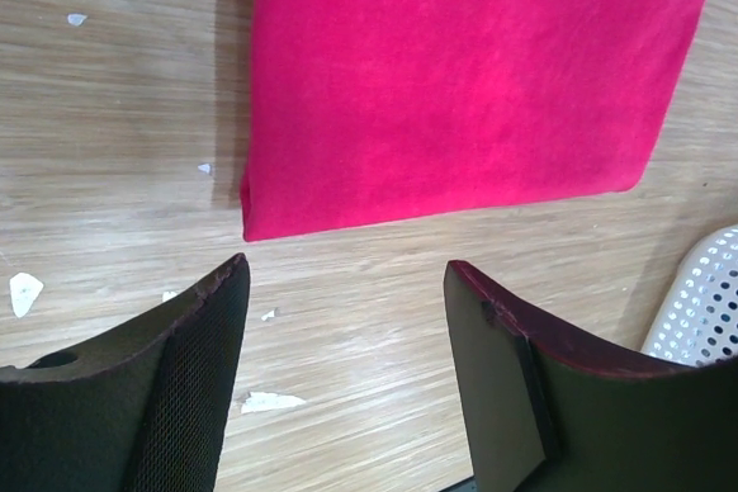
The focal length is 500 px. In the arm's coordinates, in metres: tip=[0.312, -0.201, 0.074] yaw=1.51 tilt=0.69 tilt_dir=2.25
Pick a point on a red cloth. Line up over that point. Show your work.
Red cloth: at (459, 53)
Going straight down, the gripper lands at: (289, 215)
Gap right in the picture ~ 0.075 m
Gap up in the picture ~ 0.052 m
Picture right, in the arm's axes = (cos(yaw), sin(yaw)) = (cos(1.51), sin(1.51)) = (0.061, 0.998)
Picture up, in the arm's axes = (-sin(yaw), cos(yaw)) = (-0.998, 0.061)
Move = gap right * picture right + gap up * picture up = 0.075 * (0.061, 0.998) + 0.052 * (-0.998, 0.061) = (-0.047, 0.078) m
New position = tip + move = (0.312, -0.201) + (-0.047, 0.078) = (0.265, -0.123) m
Distance to move = sqrt((-0.047)**2 + 0.078**2) = 0.091 m
Lined up before the move (within 0.02 m)? 0.091 >= 0.02, so no
